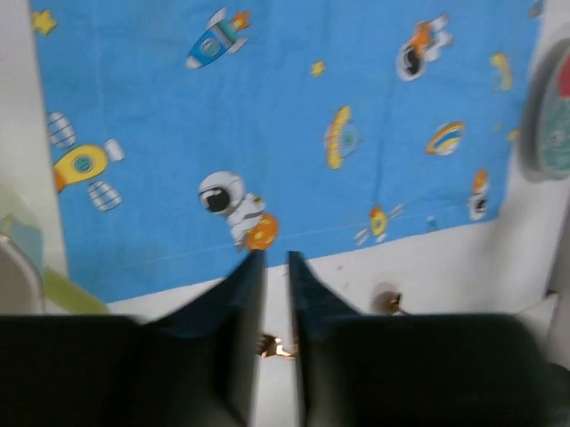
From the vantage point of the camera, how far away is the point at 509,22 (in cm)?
40.6

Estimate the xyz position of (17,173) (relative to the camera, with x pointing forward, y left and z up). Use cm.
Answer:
(20.4, 16.0, 2.6)

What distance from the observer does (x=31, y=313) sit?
13.2 cm

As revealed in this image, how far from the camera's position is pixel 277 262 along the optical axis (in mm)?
324

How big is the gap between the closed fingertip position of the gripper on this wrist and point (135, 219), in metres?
0.14

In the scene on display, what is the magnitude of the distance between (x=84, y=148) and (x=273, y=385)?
290 mm

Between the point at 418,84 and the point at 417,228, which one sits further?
the point at 417,228

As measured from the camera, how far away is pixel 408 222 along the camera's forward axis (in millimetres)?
409

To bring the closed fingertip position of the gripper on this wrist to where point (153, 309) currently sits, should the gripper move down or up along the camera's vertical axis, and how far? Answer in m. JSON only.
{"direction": "down", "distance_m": 0.055}

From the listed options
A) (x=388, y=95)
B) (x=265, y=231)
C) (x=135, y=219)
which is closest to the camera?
(x=135, y=219)

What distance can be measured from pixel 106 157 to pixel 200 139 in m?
0.07

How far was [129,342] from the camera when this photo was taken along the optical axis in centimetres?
3.4

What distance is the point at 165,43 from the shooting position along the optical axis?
22.6 centimetres

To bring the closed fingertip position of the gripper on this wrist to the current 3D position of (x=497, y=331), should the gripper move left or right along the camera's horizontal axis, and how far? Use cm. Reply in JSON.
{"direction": "right", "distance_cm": 2.6}

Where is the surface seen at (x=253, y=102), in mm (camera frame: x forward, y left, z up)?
(269, 26, 90)

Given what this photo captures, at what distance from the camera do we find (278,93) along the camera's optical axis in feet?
0.91

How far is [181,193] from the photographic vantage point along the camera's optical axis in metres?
0.26

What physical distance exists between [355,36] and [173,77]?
0.536ft

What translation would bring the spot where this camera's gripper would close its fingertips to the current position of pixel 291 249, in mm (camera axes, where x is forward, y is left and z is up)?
(179, -10, -13)

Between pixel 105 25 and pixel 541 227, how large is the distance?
2.348ft

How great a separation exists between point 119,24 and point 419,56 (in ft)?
0.89

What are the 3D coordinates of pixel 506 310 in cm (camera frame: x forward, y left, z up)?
(63.7, -40.4, -17.1)

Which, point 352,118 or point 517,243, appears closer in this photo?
point 352,118

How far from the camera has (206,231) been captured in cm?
27.8

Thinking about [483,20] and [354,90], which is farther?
[483,20]

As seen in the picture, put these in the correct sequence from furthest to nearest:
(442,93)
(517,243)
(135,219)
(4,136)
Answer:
(517,243) → (442,93) → (135,219) → (4,136)

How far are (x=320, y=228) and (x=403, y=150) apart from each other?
0.12 meters
